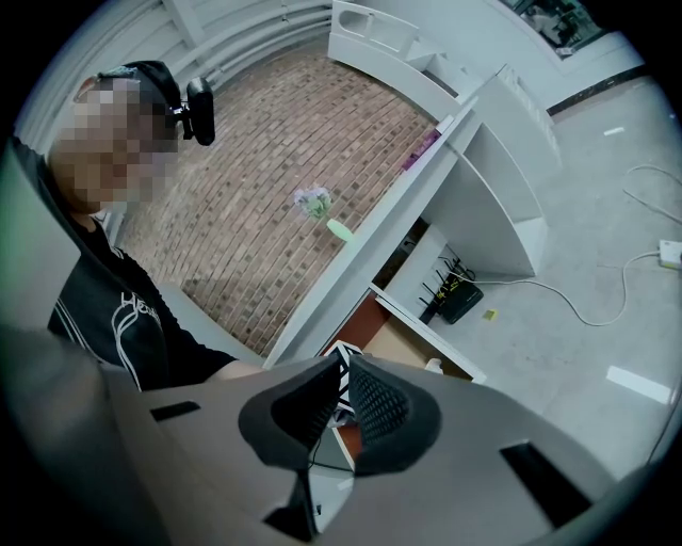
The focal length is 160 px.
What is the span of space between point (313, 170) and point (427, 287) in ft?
3.493

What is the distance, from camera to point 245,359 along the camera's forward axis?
794 millimetres

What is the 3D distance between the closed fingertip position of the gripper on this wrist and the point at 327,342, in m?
0.328

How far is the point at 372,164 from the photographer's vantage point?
983 mm

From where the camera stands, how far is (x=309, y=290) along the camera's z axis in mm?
988

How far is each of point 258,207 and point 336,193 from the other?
50.3 centimetres

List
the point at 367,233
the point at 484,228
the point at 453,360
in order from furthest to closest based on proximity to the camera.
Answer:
the point at 484,228
the point at 367,233
the point at 453,360

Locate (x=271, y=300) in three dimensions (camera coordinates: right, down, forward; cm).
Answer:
(-45.6, 19.1, 96.1)

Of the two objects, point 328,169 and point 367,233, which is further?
point 328,169

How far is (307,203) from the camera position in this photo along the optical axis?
0.727 metres

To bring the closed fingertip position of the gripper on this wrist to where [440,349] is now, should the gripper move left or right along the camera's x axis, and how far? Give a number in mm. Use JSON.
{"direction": "right", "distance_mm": 195}

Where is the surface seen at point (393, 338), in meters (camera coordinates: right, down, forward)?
(0.150, 0.204, 0.447)

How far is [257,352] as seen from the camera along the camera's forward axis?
962mm

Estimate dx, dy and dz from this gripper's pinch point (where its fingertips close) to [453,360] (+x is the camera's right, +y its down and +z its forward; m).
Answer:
(0.205, 0.111, 0.127)

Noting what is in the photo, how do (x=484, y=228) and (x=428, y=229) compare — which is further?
(x=428, y=229)

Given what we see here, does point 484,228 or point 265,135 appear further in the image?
point 265,135

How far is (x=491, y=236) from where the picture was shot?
0.589 metres

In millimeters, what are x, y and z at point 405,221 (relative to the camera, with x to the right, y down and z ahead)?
(167, -131, 406)

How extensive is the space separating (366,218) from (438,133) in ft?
2.115

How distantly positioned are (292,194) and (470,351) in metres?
1.330

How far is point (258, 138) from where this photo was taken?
2.845 feet

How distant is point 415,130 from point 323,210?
1123mm

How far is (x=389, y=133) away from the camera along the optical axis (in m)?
0.984

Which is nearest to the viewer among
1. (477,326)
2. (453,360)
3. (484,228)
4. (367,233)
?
(453,360)

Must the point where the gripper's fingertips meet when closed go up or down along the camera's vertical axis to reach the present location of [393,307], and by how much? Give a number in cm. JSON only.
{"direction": "down", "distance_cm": 4.1}

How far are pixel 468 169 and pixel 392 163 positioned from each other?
702 millimetres

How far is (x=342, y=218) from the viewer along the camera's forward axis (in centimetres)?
98.5
